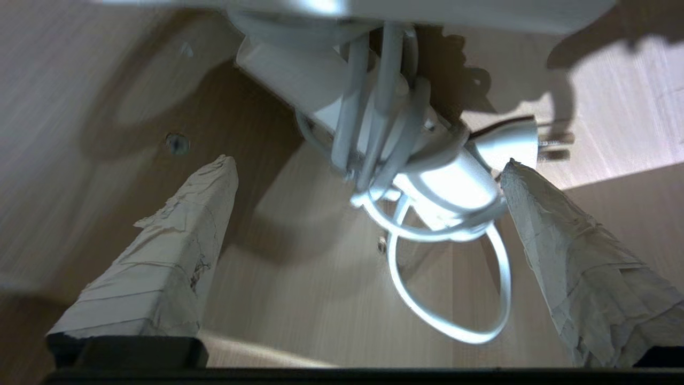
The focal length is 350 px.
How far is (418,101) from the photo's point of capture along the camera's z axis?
14.9cm

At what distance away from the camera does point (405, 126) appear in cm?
14.7

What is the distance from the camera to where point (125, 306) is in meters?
0.07

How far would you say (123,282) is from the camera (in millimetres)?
71

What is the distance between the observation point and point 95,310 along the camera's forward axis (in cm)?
6.6

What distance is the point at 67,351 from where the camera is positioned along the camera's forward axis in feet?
0.20

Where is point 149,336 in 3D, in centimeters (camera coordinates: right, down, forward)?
(-3.5, 2.6, 6.2)

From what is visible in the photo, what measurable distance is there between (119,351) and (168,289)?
0.58 inches

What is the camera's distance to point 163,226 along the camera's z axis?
0.09 m

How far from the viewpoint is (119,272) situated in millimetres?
73

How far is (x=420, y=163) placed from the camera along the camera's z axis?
16.0 centimetres

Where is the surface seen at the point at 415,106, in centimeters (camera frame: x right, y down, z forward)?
(3.0, -3.7, 14.8)

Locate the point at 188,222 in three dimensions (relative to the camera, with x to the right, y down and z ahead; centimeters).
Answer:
(-3.9, 0.7, 8.6)
